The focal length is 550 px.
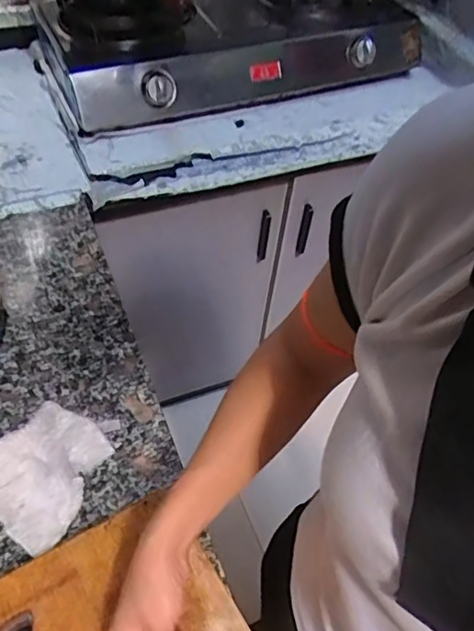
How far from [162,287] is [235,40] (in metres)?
0.48

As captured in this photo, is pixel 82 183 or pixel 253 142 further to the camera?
pixel 253 142

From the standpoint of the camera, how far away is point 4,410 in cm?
62.7

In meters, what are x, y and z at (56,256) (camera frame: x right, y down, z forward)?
(-0.261, -0.084, 0.782)

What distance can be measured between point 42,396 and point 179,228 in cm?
46.7

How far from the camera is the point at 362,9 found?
43.17 inches

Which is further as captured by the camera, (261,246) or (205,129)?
(261,246)

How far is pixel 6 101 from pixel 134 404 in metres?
0.75

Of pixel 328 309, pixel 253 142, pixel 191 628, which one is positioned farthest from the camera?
pixel 253 142

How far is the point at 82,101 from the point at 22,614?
0.76 m

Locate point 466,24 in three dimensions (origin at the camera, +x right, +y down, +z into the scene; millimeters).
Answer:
(429, -544, 1091)

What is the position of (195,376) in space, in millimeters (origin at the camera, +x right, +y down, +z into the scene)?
(-108, 156, 1381)

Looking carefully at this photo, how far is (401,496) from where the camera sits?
25.6 centimetres

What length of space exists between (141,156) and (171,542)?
69.8cm

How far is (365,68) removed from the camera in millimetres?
1081

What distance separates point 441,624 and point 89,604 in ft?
1.16

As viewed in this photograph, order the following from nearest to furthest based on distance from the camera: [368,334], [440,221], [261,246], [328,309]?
1. [440,221]
2. [368,334]
3. [328,309]
4. [261,246]

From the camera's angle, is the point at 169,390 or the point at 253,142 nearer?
the point at 253,142

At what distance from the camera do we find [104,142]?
944 millimetres

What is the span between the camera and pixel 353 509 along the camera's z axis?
0.30 m

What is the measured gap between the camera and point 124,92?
943mm

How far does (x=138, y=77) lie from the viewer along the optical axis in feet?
3.06

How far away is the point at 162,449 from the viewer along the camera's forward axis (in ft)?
2.00
